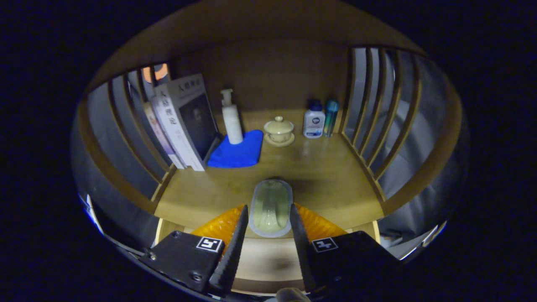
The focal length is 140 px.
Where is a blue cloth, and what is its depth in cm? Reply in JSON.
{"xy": [237, 155], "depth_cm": 33.6}
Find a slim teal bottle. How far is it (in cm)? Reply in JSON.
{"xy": [332, 105], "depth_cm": 33.3}
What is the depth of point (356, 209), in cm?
20.8
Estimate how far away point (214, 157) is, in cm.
32.4
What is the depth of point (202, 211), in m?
0.225
